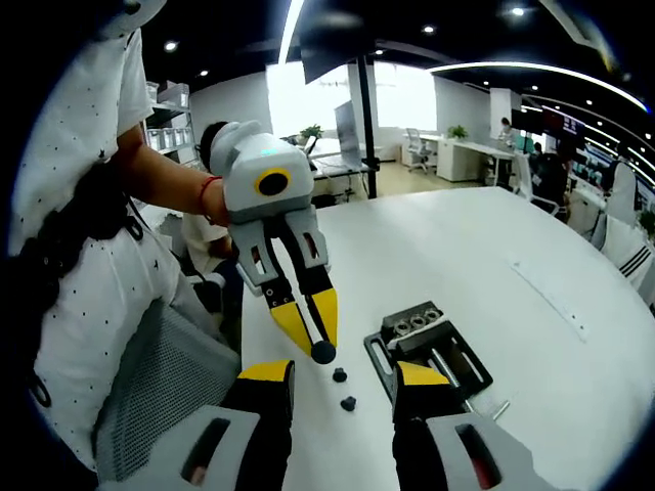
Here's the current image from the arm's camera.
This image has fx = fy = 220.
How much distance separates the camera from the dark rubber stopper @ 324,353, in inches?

~6.0 inches

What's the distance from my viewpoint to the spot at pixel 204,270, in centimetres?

~88.7 centimetres

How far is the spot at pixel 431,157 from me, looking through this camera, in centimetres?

~336.0 centimetres

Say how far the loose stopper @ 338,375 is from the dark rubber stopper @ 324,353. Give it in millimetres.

~123 millimetres

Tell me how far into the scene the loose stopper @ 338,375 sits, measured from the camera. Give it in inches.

~9.7 inches

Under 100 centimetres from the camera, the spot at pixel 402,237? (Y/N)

Y

